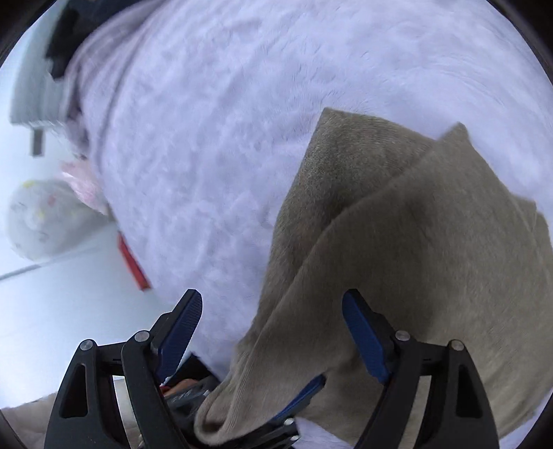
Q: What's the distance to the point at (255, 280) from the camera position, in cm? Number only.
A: 19.8
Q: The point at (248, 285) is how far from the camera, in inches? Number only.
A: 8.0
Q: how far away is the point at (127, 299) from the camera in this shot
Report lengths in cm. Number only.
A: 97.5
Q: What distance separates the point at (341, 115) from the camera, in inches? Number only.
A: 5.2
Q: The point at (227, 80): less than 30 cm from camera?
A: yes
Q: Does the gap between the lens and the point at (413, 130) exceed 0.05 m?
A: yes
